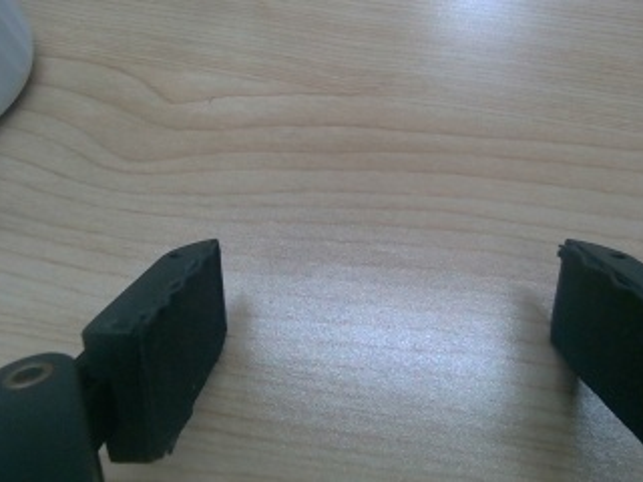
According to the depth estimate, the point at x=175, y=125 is 14.0 cm from the camera.
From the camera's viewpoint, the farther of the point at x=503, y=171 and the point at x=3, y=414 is the point at x=503, y=171.
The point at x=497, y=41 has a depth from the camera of 15.2 cm.
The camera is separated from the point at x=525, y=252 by 11.2 cm.
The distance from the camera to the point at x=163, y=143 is 13.7 cm.
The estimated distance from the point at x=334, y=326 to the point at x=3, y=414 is 6.6 cm.
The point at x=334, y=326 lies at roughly 10.6 cm from the camera.
